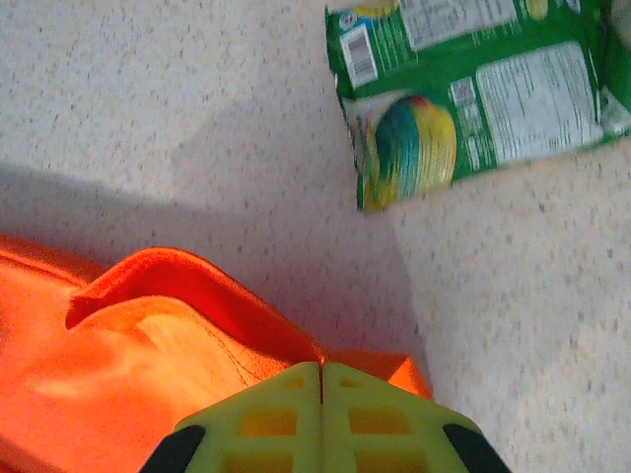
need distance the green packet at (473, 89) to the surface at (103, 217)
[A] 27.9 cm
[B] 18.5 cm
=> [A]
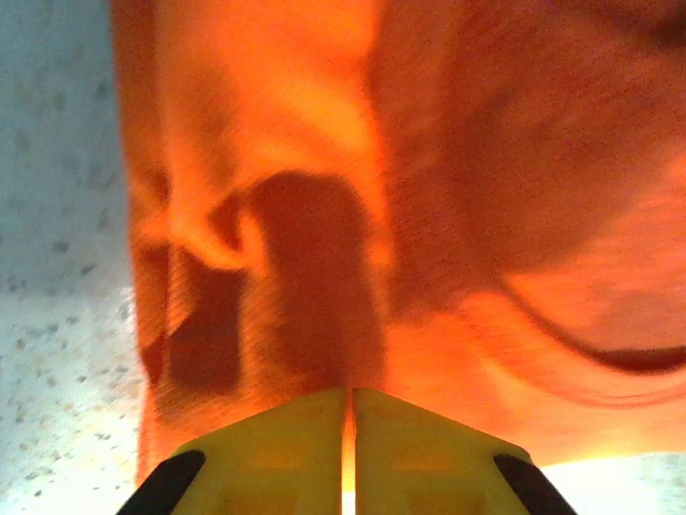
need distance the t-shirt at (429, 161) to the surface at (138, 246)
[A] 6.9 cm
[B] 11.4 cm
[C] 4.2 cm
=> [A]
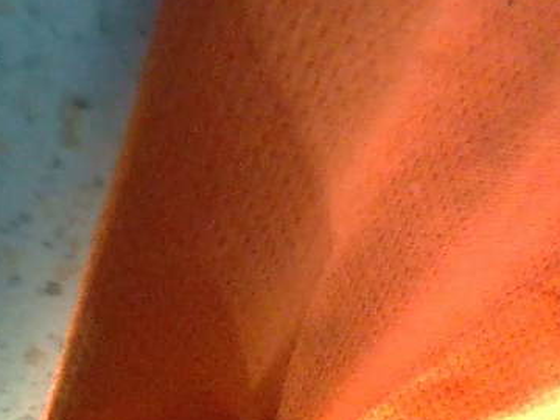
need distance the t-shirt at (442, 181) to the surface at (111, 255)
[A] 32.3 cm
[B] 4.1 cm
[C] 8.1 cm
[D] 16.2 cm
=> [B]
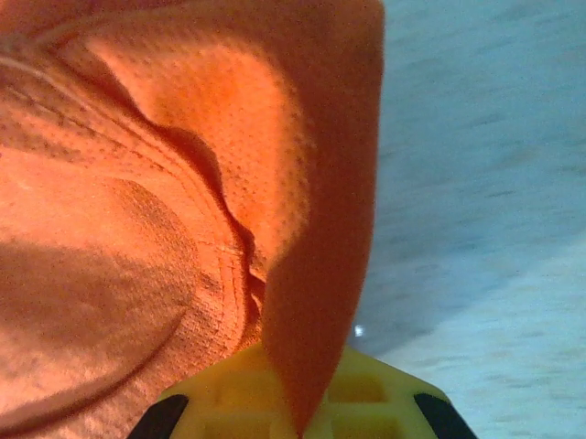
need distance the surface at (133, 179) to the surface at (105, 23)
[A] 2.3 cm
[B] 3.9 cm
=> [B]
